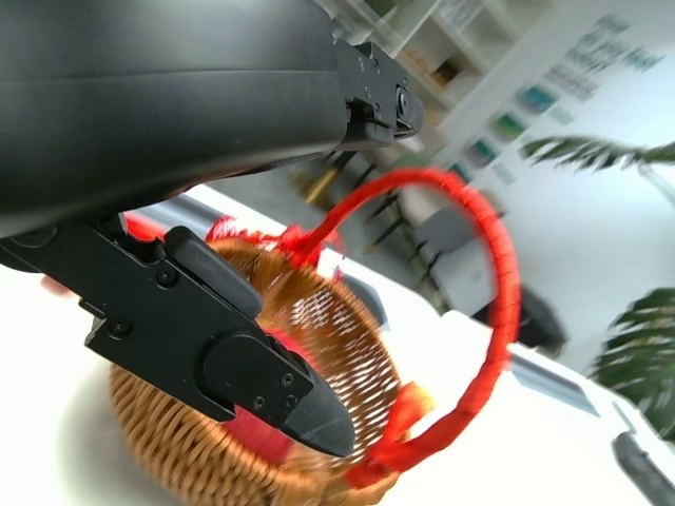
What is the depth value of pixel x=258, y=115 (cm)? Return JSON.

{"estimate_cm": 7.0}

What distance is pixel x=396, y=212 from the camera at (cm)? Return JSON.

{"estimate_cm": 340.3}

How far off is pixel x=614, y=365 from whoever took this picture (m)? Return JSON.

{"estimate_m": 1.282}

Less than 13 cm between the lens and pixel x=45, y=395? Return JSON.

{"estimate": false}

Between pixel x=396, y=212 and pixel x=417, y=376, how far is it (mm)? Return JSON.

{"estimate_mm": 2972}

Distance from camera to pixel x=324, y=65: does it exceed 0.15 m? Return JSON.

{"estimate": false}

